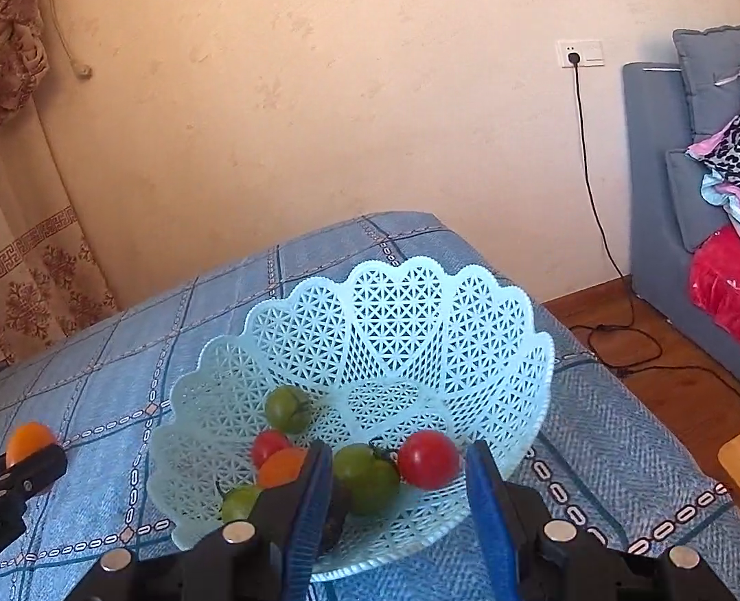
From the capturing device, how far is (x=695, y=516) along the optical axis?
12.8cm

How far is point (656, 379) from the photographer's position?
1049mm

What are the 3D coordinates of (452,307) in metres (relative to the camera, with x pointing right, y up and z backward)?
(0.050, -0.004, -0.255)

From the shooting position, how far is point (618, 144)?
116.7cm

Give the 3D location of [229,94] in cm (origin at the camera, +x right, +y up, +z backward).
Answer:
(-36.4, 53.8, -95.7)

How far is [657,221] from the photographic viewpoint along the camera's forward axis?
1.146 m

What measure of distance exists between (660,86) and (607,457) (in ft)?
4.522

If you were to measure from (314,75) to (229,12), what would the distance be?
0.296 m

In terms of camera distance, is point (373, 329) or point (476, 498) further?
point (373, 329)

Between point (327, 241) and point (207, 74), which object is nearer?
point (327, 241)

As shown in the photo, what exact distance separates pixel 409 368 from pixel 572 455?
116mm

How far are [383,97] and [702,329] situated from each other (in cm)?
119.1

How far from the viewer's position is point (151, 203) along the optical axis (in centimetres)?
103.3

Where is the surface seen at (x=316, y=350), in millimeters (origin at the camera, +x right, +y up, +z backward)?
(-37, -34, -289)

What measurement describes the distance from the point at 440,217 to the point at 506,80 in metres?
0.461

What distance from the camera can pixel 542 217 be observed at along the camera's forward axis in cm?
125.0

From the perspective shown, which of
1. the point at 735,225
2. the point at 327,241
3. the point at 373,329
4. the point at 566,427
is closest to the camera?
the point at 566,427

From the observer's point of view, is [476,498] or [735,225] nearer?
[476,498]

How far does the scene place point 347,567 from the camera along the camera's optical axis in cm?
11.3

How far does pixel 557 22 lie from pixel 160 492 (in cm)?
139.4

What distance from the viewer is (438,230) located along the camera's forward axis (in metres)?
0.459

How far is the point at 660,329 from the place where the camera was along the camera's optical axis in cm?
121.4

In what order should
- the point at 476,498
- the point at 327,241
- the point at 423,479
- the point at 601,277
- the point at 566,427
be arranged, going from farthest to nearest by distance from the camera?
the point at 601,277, the point at 327,241, the point at 566,427, the point at 423,479, the point at 476,498
